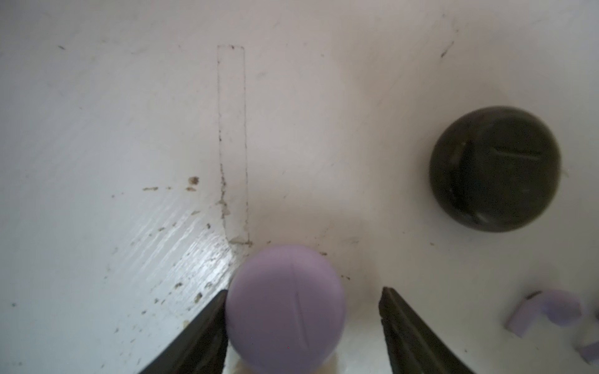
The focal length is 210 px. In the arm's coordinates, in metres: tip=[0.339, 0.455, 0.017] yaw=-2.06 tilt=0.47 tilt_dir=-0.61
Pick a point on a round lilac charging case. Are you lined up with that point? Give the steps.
Round lilac charging case: pixel (287, 307)
Spot straight below the gripper: (304, 301)
Gap right in the image ≈ -0.008 m
Gap up in the image ≈ 0.005 m (as if seen from straight overhead; perspective puts the point's pixel below the landing spot)
Image right, in the arm's axes = (cos(yaw), sin(yaw)) = (cos(-2.06), sin(-2.06)) = (-0.470, -0.883)
Image up, in the arm's axes = (-sin(yaw), cos(yaw)) = (0.883, -0.470)
Move = gap right * image right + gap up * image up = -0.008 * (-0.470, -0.883) + 0.005 * (0.883, -0.470) = (0.008, 0.005) m
New position = tip + move = (0.339, 0.455) + (0.008, 0.005) = (0.347, 0.460) m
Length of the move = sqrt(0.008^2 + 0.005^2) = 0.009 m
Lined up (within 0.02 m)? 0.009 < 0.02, so yes
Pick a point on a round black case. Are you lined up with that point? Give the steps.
Round black case: pixel (494, 168)
Spot straight below the gripper: (304, 301)
Gap right in the image ≈ 0.074 m
Gap up in the image ≈ 0.054 m
Image right, in the arm's axes = (cos(yaw), sin(yaw)) = (cos(-2.06), sin(-2.06)) = (-0.470, -0.883)
Image up, in the arm's axes = (-sin(yaw), cos(yaw)) = (0.883, -0.470)
Move = gap right * image right + gap up * image up = 0.074 * (-0.470, -0.883) + 0.054 * (0.883, -0.470) = (0.013, -0.091) m
New position = tip + move = (0.339, 0.455) + (0.013, -0.091) = (0.352, 0.364) m
Length of the move = sqrt(0.013^2 + (-0.091)^2) = 0.092 m
Lined up (within 0.02 m)? 0.092 >= 0.02, so no
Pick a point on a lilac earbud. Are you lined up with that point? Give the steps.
Lilac earbud: pixel (544, 310)
Spot straight below the gripper: (304, 301)
Gap right in the image ≈ 0.117 m
Gap up in the image ≈ -0.010 m
Image right, in the arm's axes = (cos(yaw), sin(yaw)) = (cos(-2.06), sin(-2.06)) = (-0.470, -0.883)
Image up, in the arm's axes = (-sin(yaw), cos(yaw)) = (0.883, -0.470)
Move = gap right * image right + gap up * image up = 0.117 * (-0.470, -0.883) + (-0.010) * (0.883, -0.470) = (-0.064, -0.099) m
New position = tip + move = (0.339, 0.455) + (-0.064, -0.099) = (0.275, 0.356) m
Length of the move = sqrt((-0.064)^2 + (-0.099)^2) = 0.118 m
Lined up (within 0.02 m)? 0.118 >= 0.02, so no
